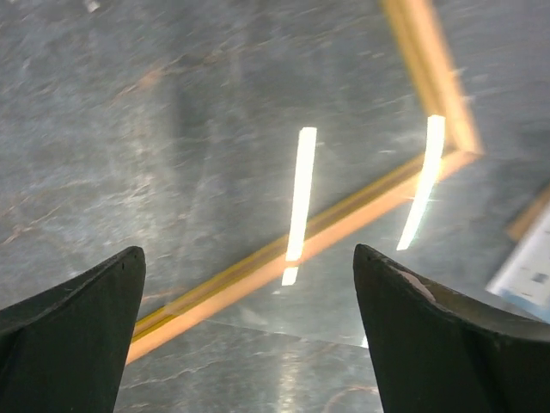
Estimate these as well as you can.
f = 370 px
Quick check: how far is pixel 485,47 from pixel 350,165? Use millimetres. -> about 135mm
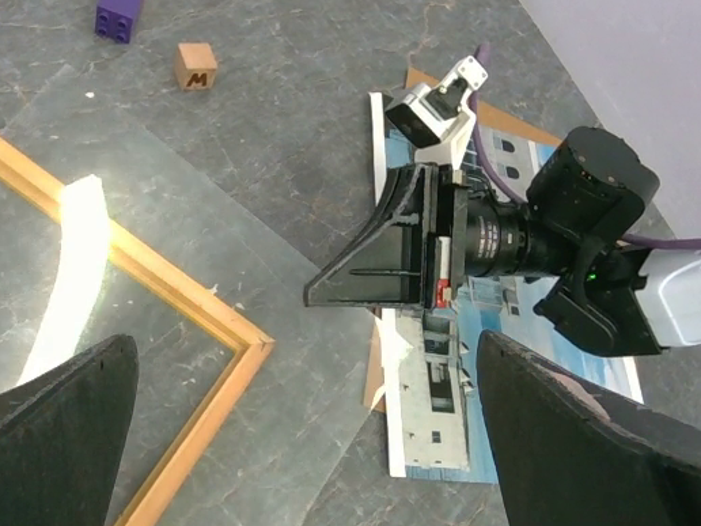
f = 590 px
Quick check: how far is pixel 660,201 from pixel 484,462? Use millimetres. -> about 494mm
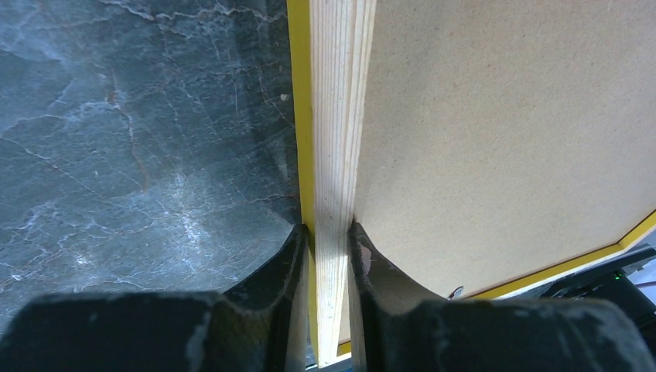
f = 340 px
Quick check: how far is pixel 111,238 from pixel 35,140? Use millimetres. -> about 45mm
